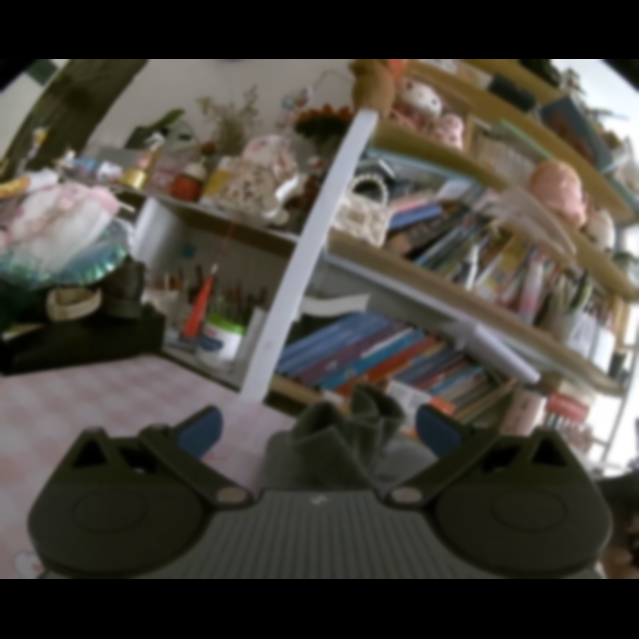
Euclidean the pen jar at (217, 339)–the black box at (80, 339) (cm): 27.5
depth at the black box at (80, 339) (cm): 30.1
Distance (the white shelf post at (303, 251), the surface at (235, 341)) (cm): 21.6
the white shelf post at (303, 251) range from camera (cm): 48.3
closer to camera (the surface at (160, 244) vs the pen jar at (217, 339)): pen jar at (217, 339)
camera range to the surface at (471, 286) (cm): 54.1
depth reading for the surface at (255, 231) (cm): 59.0
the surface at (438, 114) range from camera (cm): 50.7
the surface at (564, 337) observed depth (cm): 48.7
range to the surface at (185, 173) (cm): 53.0
